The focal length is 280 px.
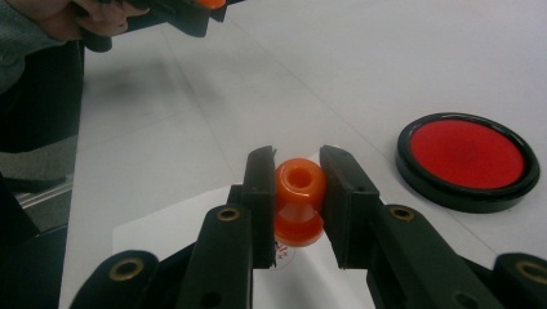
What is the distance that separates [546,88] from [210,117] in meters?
0.255

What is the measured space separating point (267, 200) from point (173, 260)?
0.084ft

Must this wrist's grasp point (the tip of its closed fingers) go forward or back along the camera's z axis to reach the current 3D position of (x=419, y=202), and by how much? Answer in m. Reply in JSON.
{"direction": "forward", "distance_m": 0.042}

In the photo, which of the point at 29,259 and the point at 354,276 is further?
the point at 29,259

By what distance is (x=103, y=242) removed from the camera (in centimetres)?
16.5

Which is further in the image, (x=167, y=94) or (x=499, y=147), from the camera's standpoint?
(x=167, y=94)

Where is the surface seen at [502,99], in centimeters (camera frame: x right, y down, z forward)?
(16.7, -4.0, 20.2)

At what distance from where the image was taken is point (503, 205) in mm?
138

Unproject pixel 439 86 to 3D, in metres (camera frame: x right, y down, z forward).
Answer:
(0.133, -0.054, 0.223)

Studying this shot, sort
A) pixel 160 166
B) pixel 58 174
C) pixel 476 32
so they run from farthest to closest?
pixel 58 174 > pixel 476 32 > pixel 160 166

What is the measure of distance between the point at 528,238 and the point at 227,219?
15.0 centimetres

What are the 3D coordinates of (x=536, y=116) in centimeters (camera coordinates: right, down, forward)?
(17.6, -2.5, 18.6)

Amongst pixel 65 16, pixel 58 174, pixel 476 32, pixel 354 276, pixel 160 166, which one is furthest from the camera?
pixel 58 174

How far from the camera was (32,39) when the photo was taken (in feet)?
0.751

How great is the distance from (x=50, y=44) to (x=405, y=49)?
1.065ft

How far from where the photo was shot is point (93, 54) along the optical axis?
1.199 ft

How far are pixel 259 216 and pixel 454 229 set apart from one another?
0.393 feet

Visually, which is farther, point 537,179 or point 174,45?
point 174,45

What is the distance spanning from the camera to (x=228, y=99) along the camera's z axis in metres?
0.252

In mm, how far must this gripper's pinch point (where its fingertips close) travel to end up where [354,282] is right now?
63

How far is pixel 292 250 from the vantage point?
0.145 meters

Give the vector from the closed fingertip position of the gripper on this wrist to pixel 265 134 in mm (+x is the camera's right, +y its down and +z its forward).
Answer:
(-15, -21, 100)

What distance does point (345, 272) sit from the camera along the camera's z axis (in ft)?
0.438

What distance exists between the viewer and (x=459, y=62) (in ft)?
0.797

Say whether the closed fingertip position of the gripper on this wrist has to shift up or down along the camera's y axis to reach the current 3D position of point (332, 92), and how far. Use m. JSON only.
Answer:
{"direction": "up", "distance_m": 0.059}

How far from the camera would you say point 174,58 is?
32.5 centimetres
